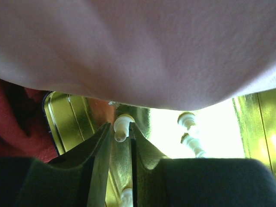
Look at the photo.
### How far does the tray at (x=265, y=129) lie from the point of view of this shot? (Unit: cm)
17 cm

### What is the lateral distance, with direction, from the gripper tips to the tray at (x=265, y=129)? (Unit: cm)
Right: 13 cm

